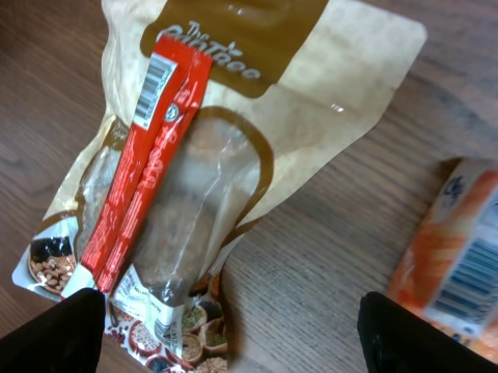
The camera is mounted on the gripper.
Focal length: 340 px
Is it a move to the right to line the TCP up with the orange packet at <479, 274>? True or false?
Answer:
True
